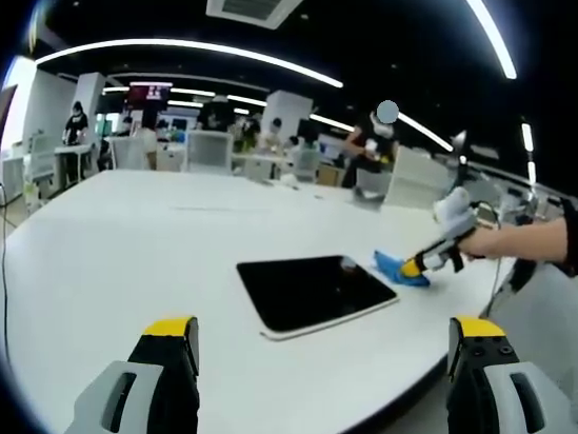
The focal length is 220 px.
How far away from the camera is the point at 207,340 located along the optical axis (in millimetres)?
200

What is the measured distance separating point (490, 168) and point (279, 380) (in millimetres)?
4983

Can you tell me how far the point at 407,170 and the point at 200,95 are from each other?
5583mm

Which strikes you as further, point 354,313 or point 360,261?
point 360,261

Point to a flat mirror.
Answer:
(314, 291)

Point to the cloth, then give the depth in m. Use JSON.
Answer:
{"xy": [394, 267], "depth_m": 0.392}

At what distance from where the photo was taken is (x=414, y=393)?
0.149 m

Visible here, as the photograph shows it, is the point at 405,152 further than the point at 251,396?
Yes

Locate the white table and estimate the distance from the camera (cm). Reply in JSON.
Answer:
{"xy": [126, 237], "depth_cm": 35.6}

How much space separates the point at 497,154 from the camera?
286.7cm

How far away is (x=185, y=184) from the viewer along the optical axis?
2.739 feet

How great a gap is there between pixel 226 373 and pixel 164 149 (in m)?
2.857

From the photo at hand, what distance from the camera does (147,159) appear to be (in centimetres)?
173.8

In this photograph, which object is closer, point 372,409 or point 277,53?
point 372,409

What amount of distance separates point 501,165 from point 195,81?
7339 millimetres

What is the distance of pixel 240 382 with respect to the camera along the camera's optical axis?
159 millimetres

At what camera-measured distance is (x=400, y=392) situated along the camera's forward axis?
6.05 inches

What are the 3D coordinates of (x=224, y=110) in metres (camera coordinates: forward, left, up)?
(2.165, 0.721, 1.139)

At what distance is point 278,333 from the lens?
22.5cm

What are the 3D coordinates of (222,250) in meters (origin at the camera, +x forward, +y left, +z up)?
(0.399, 0.123, -0.060)
